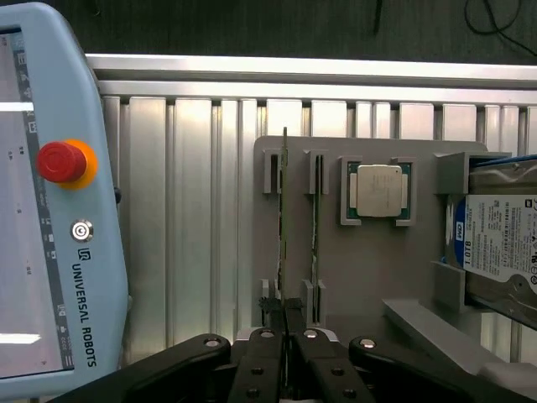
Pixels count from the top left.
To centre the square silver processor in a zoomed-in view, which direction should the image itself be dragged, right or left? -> Left.
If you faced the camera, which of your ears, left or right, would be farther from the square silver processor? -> Right.
